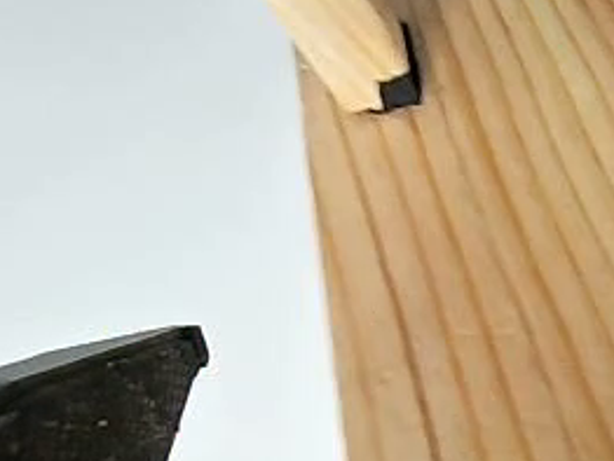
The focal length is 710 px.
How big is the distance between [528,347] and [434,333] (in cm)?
1.9

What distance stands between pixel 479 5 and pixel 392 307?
0.105m

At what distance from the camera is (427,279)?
146 millimetres

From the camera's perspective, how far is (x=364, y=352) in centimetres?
14.0

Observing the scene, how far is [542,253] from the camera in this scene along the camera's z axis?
0.454ft

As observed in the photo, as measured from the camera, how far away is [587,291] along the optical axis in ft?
0.422

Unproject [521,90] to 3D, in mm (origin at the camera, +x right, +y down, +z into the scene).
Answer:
(53, -36, 174)

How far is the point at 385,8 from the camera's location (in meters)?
0.188

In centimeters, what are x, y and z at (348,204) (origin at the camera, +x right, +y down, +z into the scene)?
(1.0, -0.6, 16.9)

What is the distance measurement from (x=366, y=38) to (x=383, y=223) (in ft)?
0.169

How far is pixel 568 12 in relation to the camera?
0.188 meters

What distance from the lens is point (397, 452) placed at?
0.403 feet

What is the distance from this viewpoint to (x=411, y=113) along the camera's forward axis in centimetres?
18.3

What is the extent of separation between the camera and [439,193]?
161 millimetres

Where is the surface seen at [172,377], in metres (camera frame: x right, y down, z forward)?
(-0.017, 0.019, 0.098)
